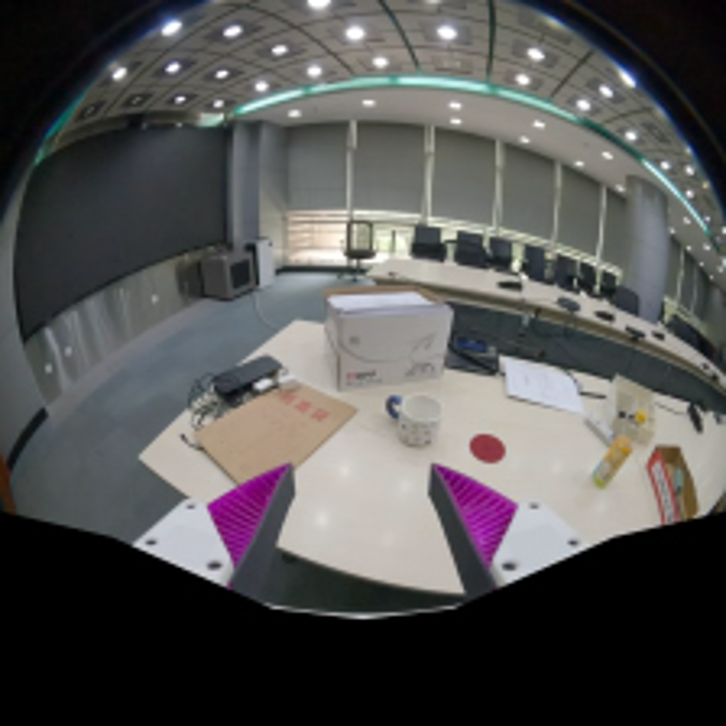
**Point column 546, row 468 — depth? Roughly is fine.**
52cm

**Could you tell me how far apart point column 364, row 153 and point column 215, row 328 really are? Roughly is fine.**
398cm

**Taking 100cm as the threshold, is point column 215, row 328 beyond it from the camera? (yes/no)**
yes

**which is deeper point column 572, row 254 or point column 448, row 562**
point column 572, row 254

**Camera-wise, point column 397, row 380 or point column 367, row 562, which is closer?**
point column 367, row 562

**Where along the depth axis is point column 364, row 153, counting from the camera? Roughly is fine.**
411cm

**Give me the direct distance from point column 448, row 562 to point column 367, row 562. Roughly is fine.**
13cm

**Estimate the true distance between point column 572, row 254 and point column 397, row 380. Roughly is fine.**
609cm

